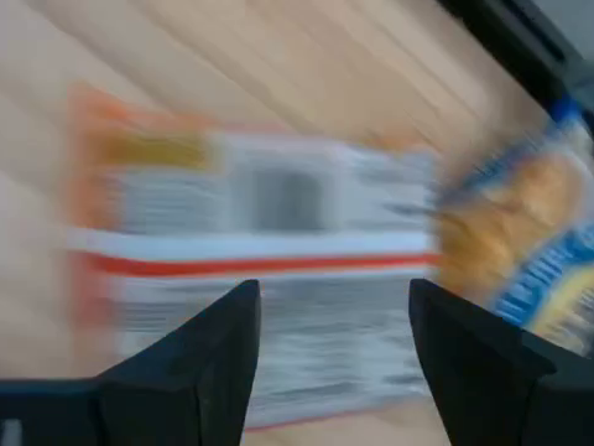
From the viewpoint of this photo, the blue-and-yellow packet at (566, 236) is 6.7 inches away.
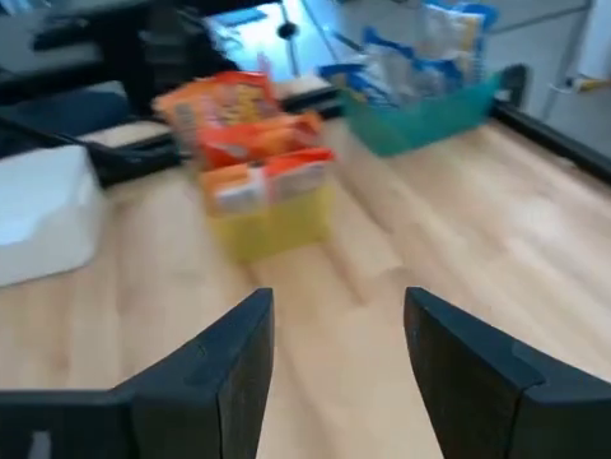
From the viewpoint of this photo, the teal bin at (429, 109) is 20.1 inches away.
